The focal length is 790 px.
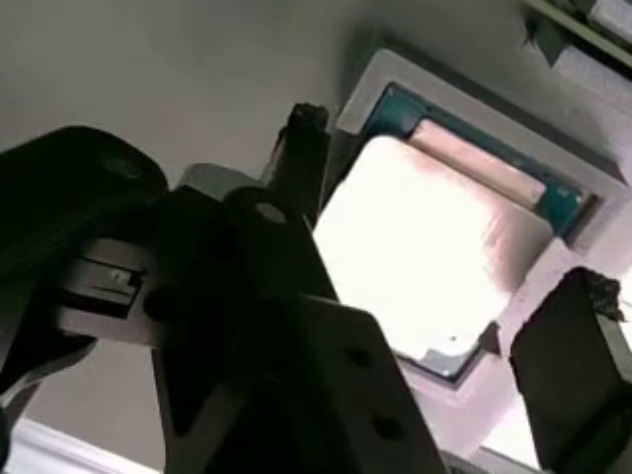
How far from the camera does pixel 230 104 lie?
167 mm

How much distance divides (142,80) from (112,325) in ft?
0.256

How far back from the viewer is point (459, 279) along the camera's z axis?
0.164m

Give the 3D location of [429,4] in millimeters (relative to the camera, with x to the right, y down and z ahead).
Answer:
(22, -44, 153)

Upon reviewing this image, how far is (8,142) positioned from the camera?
6.97 inches

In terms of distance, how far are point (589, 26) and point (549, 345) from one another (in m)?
0.055

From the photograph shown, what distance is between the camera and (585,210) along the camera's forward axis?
15.8 centimetres

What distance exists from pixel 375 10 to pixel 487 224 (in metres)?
0.047

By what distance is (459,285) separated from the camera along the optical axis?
164mm

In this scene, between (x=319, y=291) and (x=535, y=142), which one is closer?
(x=319, y=291)

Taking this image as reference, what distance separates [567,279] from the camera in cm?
14.4

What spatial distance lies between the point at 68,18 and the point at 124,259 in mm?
80

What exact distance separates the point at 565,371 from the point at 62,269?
0.082m

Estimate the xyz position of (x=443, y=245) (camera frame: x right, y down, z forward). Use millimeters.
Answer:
(26, 2, 160)

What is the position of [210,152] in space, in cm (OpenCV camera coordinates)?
(-2.2, -1.8, 17.3)

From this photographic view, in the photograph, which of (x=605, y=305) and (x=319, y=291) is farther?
(x=605, y=305)

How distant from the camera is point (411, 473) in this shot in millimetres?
73

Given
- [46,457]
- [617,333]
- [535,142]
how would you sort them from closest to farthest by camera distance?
[617,333]
[535,142]
[46,457]

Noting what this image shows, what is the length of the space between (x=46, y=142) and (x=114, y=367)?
4.29 inches

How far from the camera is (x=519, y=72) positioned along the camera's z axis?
0.515 feet

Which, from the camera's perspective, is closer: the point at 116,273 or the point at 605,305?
the point at 116,273

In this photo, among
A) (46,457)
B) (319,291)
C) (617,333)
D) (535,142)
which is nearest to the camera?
(319,291)

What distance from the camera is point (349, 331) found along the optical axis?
0.089m
